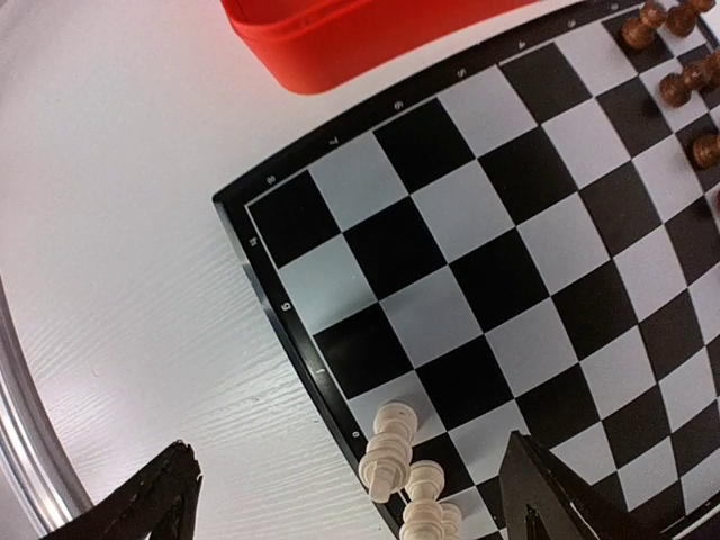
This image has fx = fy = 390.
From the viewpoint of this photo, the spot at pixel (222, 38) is 7.3 in away.
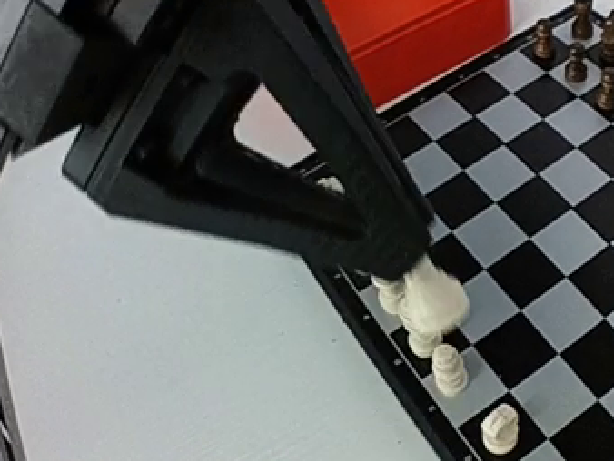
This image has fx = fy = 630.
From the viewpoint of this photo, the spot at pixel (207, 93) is 5.3 in away.
